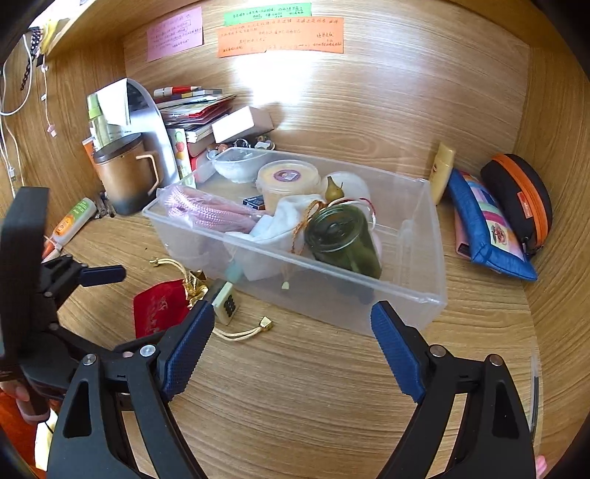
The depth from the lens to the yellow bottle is 26 cm.
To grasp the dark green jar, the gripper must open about 4 cm.
